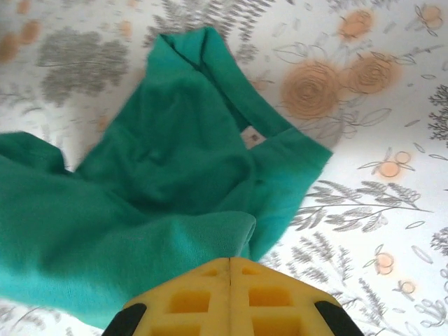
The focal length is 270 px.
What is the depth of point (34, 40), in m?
0.315
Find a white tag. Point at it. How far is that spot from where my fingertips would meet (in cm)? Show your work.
Where the fingertips would meet: pixel (229, 271), depth ≈ 9.3 cm
White tag: pixel (251, 137), depth ≈ 21.3 cm
Ahead = object depth − fingertip depth = 21.3 − 9.3 = 12.0 cm
Right of the fingertips ≈ 1.9 cm
Down from the fingertips ≈ -5.9 cm
Distance = √(ahead² + right² + down²) = √(12.0² + 1.9² + (-5.9)²) = 13.5 cm
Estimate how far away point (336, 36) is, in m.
0.200
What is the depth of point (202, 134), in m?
0.219
